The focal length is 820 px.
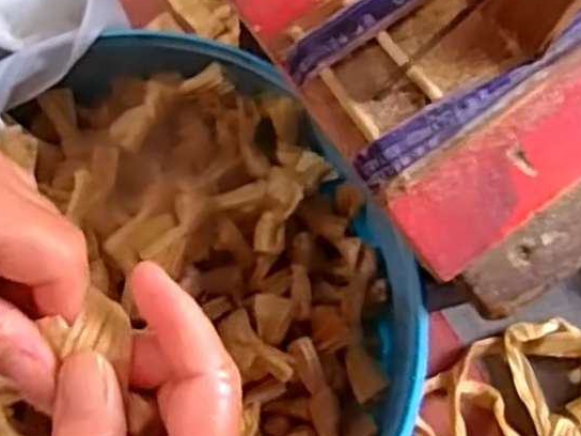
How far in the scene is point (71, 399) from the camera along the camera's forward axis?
25.6cm

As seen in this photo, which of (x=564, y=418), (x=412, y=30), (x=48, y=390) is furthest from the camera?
(x=564, y=418)

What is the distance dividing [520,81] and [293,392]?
21.6 cm

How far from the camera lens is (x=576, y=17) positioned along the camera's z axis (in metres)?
0.36

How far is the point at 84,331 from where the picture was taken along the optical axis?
0.27 m

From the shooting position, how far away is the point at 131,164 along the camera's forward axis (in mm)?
467

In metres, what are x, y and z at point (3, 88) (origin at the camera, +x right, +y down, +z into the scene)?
(-0.157, -0.071, 0.436)

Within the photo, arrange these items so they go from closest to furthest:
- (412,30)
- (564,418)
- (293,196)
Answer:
(412,30), (293,196), (564,418)

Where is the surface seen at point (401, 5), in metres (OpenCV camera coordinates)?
(0.048, -0.092, 0.349)

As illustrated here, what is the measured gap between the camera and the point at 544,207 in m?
0.37

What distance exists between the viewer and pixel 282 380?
0.46 m

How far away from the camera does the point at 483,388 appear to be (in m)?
0.77

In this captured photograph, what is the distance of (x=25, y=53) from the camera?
0.43 metres

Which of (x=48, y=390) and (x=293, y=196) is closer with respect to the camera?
(x=48, y=390)

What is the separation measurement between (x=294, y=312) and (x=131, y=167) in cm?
12.3

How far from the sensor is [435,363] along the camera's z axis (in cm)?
78.1

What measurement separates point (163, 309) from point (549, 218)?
7.80 inches

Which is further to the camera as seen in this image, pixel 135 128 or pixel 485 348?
pixel 485 348

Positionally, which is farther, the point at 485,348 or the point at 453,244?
the point at 485,348

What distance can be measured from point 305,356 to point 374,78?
17.4 cm

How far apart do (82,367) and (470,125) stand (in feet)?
0.61

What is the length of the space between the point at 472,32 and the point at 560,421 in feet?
1.63

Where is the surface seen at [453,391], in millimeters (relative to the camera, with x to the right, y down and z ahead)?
(146, 154, 767)
